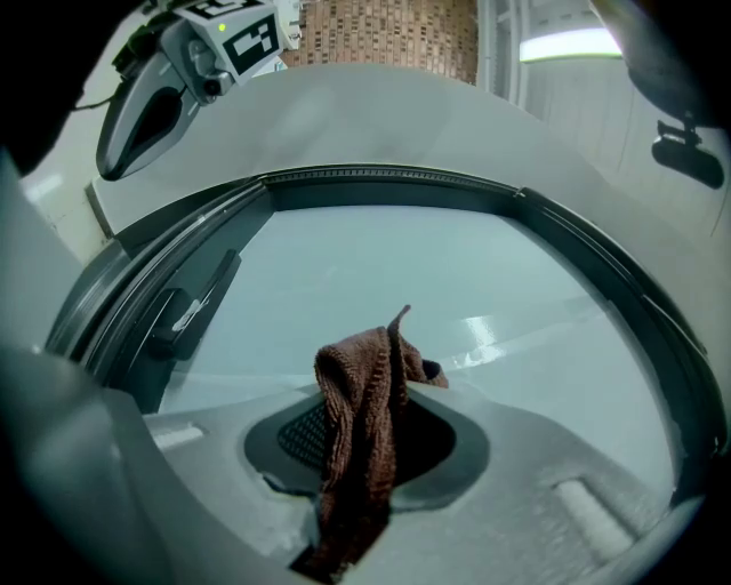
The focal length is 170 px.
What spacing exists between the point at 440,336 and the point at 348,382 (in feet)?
0.352

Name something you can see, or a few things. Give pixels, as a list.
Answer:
- glass [457, 298]
- cloth [363, 410]
- handle [183, 307]

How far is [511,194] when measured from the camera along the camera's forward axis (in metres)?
0.418

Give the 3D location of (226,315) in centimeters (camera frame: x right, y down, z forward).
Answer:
(-15.5, 2.8, 16.1)

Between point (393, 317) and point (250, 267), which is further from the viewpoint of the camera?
point (250, 267)

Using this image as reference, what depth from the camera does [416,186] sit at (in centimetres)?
39.8

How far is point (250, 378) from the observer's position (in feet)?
0.384

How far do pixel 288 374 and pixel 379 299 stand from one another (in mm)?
112

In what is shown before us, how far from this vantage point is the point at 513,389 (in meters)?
0.111

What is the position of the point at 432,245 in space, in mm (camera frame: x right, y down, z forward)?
(110, -77, 275)

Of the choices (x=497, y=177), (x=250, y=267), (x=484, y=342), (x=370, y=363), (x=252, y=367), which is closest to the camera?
(x=370, y=363)

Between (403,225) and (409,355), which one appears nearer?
(409,355)

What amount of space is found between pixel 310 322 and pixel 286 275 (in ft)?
0.282

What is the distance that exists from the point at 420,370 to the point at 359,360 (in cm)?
4.2

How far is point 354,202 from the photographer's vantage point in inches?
16.19

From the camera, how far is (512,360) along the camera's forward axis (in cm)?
13.0

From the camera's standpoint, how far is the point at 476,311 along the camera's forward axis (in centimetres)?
17.4

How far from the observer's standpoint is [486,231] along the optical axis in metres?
0.343
